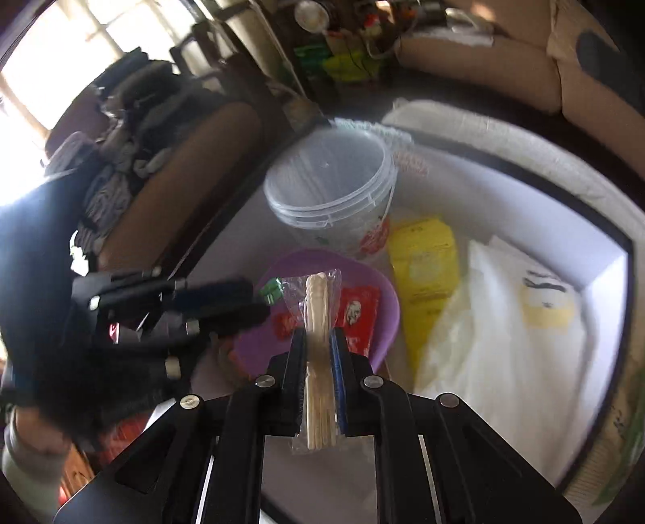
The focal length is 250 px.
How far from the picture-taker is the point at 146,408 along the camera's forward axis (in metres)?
0.074

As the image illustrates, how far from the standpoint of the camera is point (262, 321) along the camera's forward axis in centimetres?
14.5

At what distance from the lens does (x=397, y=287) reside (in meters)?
0.200

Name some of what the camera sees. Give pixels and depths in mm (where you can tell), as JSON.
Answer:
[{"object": "yellow packet", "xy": [427, 258], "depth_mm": 189}, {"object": "clear plastic tub", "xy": [331, 181]}]

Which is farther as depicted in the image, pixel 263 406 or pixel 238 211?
pixel 238 211

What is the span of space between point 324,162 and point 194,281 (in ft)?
0.517

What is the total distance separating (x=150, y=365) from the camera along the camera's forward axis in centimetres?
9.0

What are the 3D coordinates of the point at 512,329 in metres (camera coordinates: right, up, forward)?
(0.127, -0.041, 0.121)

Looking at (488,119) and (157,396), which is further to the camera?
(488,119)

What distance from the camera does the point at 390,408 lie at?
6.3 cm

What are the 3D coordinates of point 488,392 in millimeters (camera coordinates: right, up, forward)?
(101, -74, 106)

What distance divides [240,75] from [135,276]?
67.8 centimetres

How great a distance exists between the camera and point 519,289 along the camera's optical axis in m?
0.139

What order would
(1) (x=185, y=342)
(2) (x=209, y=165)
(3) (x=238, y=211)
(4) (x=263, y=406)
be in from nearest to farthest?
(4) (x=263, y=406) < (1) (x=185, y=342) < (3) (x=238, y=211) < (2) (x=209, y=165)

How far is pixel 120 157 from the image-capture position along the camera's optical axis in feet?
1.786

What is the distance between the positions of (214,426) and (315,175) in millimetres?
181

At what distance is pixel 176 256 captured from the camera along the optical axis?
0.644 metres

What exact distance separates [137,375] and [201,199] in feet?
2.117
